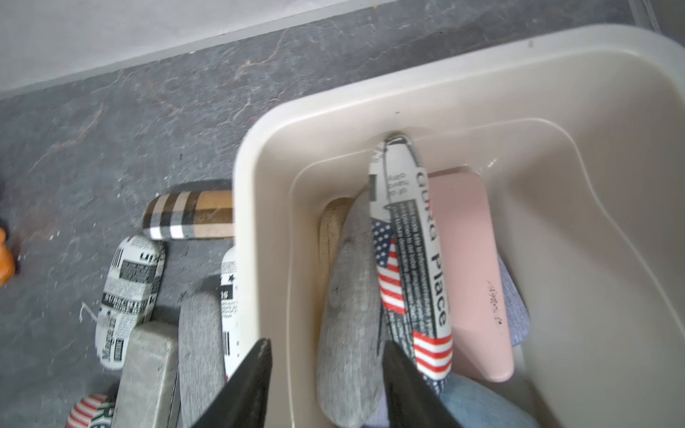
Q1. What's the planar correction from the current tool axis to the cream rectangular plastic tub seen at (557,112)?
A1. right by 0.141 m; up by 0.074 m

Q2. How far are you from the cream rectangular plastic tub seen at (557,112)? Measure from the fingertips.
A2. around 0.187 m

